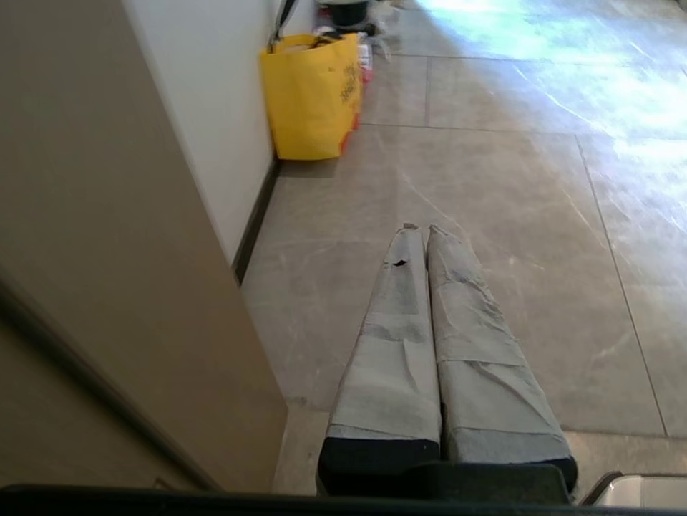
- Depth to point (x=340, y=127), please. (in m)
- 1.104 m.
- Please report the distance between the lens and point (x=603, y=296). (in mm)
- 872 mm.
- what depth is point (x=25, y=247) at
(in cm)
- 22.7 cm.
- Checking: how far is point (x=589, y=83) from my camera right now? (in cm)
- 138.8 cm.
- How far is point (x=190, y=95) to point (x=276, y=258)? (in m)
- 0.371 m.
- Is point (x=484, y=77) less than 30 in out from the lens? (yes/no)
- No.
